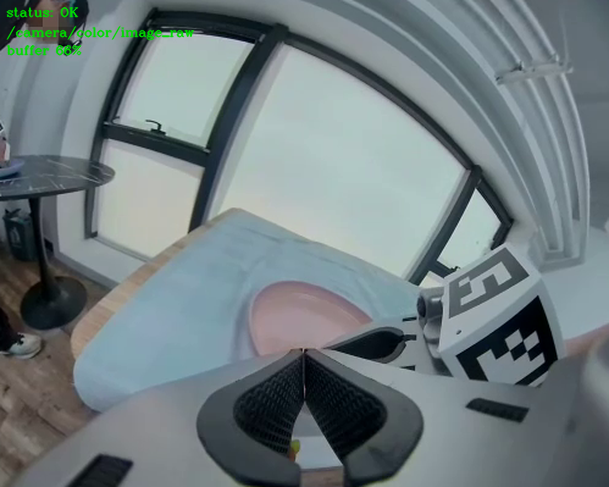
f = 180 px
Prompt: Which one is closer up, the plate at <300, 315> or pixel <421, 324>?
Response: That would be pixel <421, 324>.

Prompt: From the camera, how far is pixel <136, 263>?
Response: Approximately 1034 mm.

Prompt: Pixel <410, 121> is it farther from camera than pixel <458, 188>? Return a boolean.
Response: False

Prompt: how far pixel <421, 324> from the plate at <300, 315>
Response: Straight line: 207 mm.

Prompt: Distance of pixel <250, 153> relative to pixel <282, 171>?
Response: approx 219 mm

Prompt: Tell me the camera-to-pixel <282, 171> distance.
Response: Maybe 1066 mm.

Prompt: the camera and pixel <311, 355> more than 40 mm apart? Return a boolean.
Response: True

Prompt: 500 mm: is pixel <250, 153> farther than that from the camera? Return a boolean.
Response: True

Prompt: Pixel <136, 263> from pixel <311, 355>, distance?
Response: Estimated: 1527 mm.

